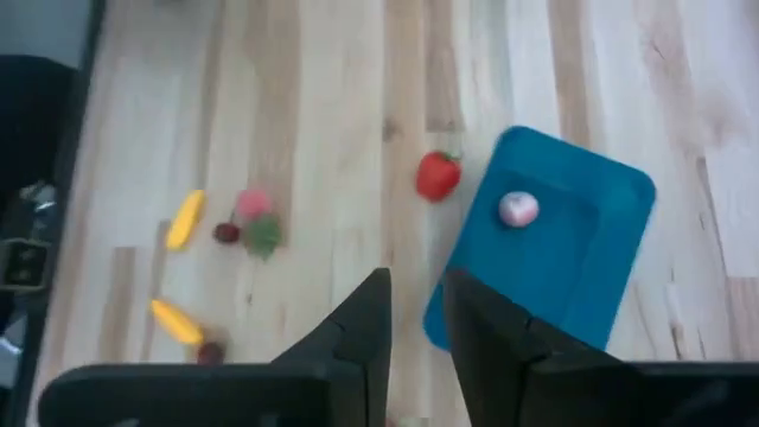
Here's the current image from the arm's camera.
### Copying the photo's arrangement of the red berry @ (x=225, y=230) and the small red strawberry @ (x=439, y=173) onto a shelf, which side would the small red strawberry @ (x=439, y=173) occupy, right or left?
right

### Sliding the red berry @ (x=225, y=230) straight sideways out of the frame, which way is the shorter trip, right or left?
left

